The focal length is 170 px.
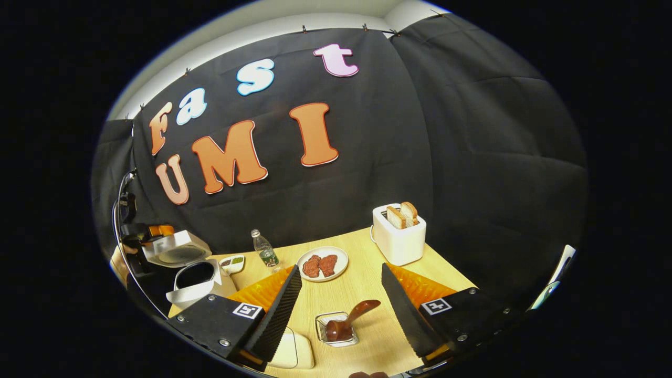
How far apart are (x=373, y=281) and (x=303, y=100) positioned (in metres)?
0.83

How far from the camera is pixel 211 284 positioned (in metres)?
0.29

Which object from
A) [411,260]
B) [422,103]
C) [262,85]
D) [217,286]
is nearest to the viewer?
[217,286]

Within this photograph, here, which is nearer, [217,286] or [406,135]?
[217,286]

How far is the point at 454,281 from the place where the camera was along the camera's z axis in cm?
32.8

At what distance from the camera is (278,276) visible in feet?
0.38

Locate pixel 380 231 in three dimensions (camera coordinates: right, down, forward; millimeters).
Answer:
(150, 149, 546)

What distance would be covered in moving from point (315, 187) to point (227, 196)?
1.449 ft

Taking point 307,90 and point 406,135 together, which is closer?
point 307,90

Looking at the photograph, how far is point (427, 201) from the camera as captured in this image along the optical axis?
0.83 meters

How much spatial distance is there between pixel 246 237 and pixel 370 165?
2.472 feet

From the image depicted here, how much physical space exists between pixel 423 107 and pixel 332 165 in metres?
0.58

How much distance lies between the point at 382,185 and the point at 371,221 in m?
0.22

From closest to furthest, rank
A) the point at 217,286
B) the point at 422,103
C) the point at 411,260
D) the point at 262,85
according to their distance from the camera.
the point at 217,286, the point at 411,260, the point at 262,85, the point at 422,103

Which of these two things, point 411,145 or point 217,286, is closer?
point 217,286

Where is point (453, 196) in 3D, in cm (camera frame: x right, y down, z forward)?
(55.7, 1.8, 65.5)

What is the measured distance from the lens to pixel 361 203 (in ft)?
2.64

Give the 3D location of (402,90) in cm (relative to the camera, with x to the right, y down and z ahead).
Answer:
(33.4, -58.4, 64.2)

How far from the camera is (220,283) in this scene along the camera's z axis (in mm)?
339

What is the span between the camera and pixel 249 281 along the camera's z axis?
1.726 ft

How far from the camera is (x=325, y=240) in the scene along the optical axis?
759 mm

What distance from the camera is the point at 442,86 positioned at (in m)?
0.49

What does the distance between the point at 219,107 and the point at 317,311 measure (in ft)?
3.25
